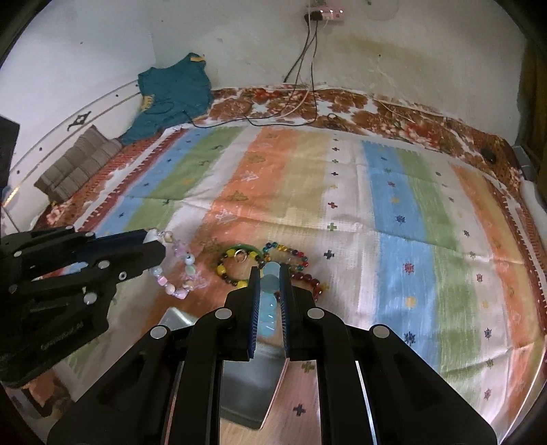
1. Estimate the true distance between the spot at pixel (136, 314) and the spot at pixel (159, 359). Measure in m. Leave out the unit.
0.274
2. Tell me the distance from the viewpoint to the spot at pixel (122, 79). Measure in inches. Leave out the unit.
27.4
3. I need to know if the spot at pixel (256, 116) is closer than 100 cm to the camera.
yes
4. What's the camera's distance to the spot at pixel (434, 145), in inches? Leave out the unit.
22.8
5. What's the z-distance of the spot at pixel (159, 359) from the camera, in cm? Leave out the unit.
5.1
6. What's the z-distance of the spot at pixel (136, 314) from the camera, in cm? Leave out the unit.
24.6
